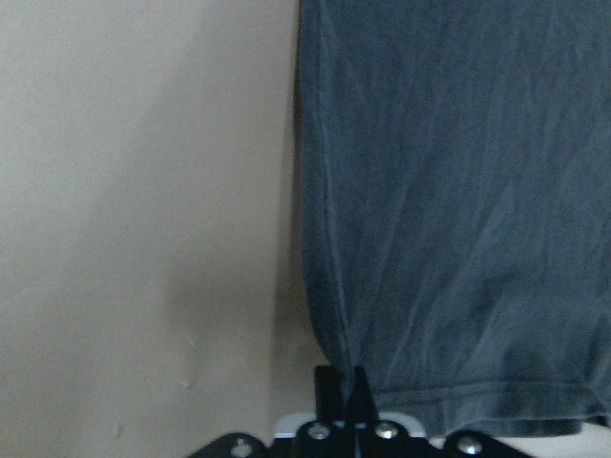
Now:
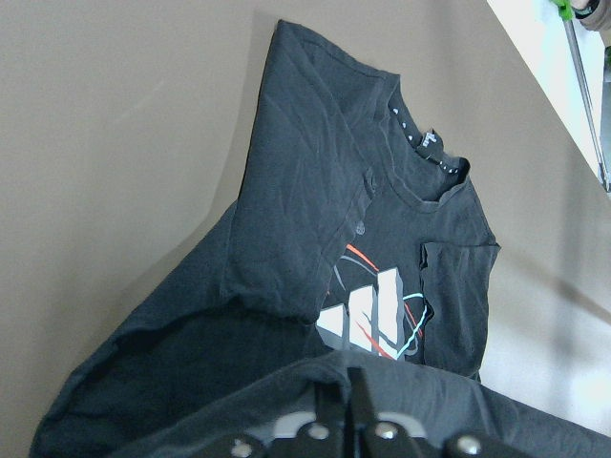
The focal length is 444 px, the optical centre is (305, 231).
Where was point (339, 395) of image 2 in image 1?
on the gripper
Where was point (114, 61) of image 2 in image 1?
out of view
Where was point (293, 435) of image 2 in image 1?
on the gripper
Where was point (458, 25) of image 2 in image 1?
out of view
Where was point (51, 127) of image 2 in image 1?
out of view
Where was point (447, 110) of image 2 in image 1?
out of view
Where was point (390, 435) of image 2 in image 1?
on the gripper
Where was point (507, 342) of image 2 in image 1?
out of view
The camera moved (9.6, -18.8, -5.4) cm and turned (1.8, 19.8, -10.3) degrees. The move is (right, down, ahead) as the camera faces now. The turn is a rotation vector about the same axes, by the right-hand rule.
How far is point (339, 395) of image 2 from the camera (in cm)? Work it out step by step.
Match in image 1: it moves with the camera, so can't triangulate
Estimated depth ≈ 11.8 cm
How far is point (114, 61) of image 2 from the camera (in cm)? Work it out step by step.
Match in image 1: out of view, so can't triangulate
Estimated depth ≈ 26.7 cm
